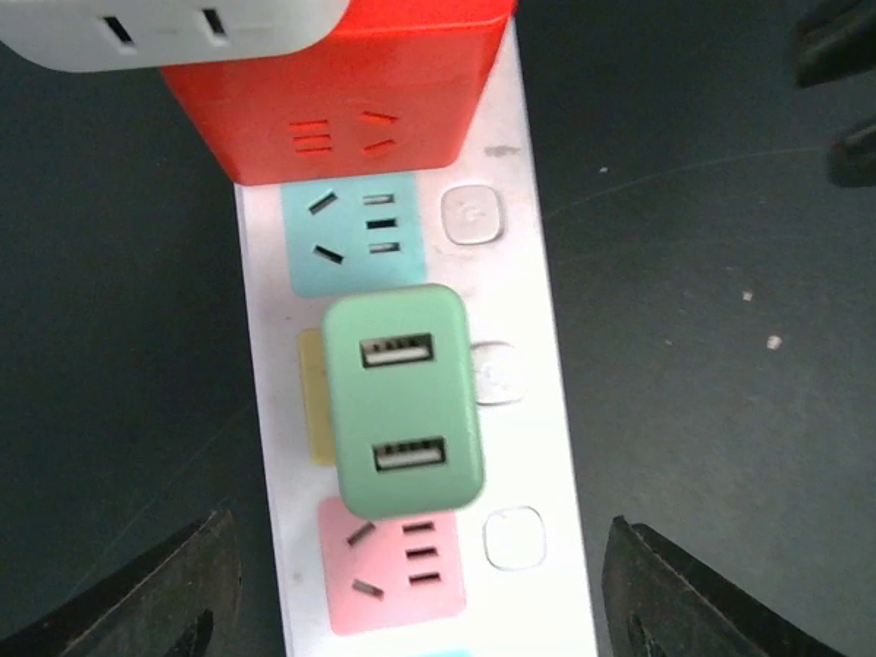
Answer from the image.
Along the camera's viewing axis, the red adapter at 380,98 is 4.3in out.
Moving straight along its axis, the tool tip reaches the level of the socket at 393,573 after 1.2in.
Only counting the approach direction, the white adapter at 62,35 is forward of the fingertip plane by 0.5in.
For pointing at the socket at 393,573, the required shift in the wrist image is down.
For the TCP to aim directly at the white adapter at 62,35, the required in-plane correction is 1.9in left and 3.0in up.
